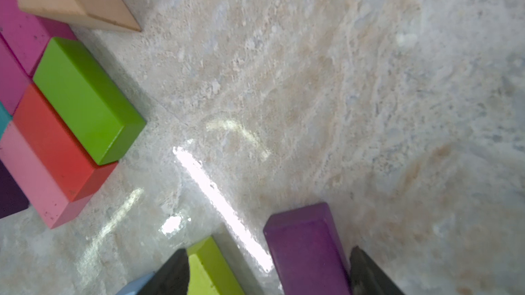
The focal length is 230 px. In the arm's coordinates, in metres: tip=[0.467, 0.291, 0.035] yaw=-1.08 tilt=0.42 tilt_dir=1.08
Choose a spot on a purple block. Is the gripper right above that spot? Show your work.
Purple block: at (311, 273)
Where the gripper would land: (276, 256)
Offset right in the image ≈ 0.015 m
Offset up in the image ≈ -0.004 m
Image right, in the arm's axes = (cos(yaw), sin(yaw)) = (cos(-1.08), sin(-1.08)) = (0.471, -0.882)
Image up, in the arm's axes = (-sin(yaw), cos(yaw)) = (0.882, 0.471)
Move = offset right × image right + offset up × image up = 0.015 × (0.471, -0.882) + (-0.004) × (0.882, 0.471) = (0.004, -0.015) m
Goal = tip + move = (0.467, 0.291) + (0.004, -0.015) = (0.471, 0.276) m
Length of the move = √(0.004² + (-0.015)²) = 0.016 m
Lined up (within 0.02 m)? 0.016 < 0.02, so yes
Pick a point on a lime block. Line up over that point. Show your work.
Lime block: at (215, 286)
Where the gripper would land: (276, 256)
Offset right in the image ≈ -0.031 m
Offset up in the image ≈ -0.023 m
Image right, in the arm's axes = (cos(yaw), sin(yaw)) = (cos(-1.08), sin(-1.08)) = (0.471, -0.882)
Image up, in the arm's axes = (-sin(yaw), cos(yaw)) = (0.882, 0.471)
Move = offset right × image right + offset up × image up = -0.031 × (0.471, -0.882) + (-0.023) × (0.882, 0.471) = (-0.035, 0.017) m
Goal = tip + move = (0.467, 0.291) + (-0.035, 0.017) = (0.432, 0.308) m
Length of the move = √((-0.035)² + 0.017²) = 0.039 m
Lined up before the move (within 0.02 m)? 0.039 ≥ 0.02, so no
